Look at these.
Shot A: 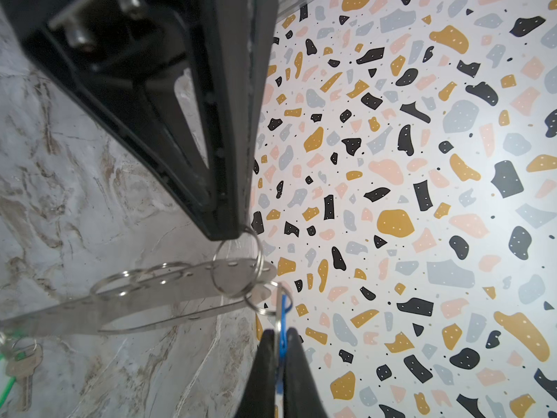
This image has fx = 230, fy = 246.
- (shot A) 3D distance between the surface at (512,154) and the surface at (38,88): 69 cm
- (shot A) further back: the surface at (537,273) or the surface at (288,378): the surface at (537,273)
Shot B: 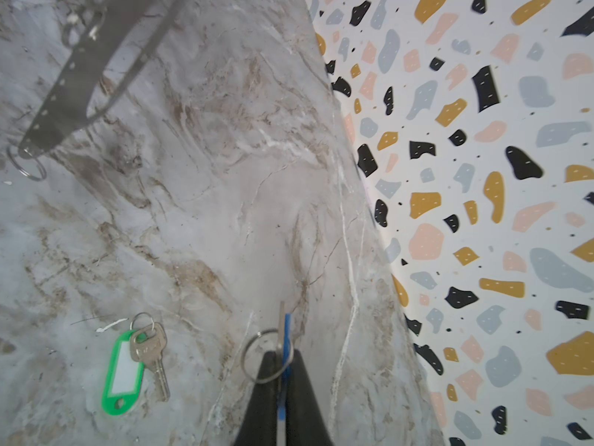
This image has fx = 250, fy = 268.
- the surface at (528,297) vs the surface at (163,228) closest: the surface at (163,228)
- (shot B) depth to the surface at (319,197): 37 cm
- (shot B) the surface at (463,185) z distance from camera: 40 cm
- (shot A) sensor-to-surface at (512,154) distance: 40 cm
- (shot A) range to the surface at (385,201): 48 cm
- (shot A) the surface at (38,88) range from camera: 26 cm
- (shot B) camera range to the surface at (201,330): 21 cm
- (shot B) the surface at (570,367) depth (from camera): 34 cm
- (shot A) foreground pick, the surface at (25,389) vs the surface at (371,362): the surface at (25,389)
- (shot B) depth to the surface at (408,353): 42 cm
